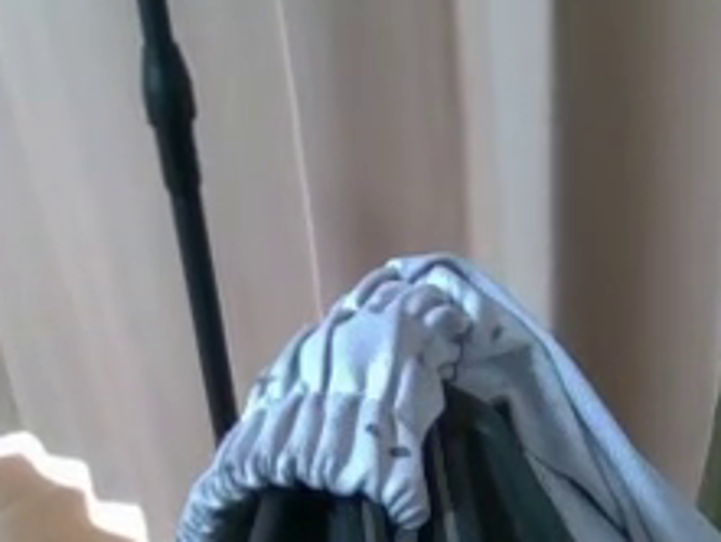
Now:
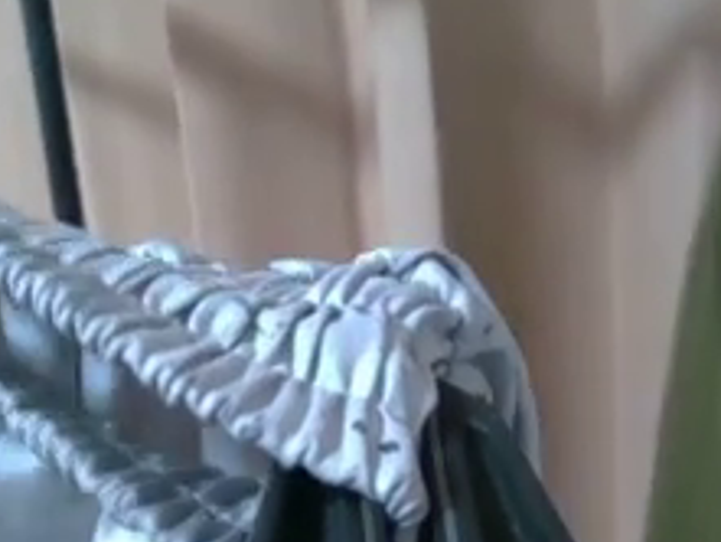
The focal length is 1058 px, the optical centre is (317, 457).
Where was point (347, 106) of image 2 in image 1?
out of view
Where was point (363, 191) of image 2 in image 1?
out of view
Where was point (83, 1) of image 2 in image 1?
out of view
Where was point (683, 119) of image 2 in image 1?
out of view
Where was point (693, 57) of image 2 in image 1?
out of view
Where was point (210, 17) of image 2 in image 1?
out of view
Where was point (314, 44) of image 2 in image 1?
out of view
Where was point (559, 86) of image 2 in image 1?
out of view
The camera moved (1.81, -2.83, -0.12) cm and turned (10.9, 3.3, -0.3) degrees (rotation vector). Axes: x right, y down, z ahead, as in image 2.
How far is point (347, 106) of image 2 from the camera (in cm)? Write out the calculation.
Match in image 1: out of view, so can't triangulate
Estimated depth ≈ 62.7 cm
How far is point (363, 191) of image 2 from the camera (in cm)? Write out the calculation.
Match in image 1: out of view, so can't triangulate
Estimated depth ≈ 65.2 cm
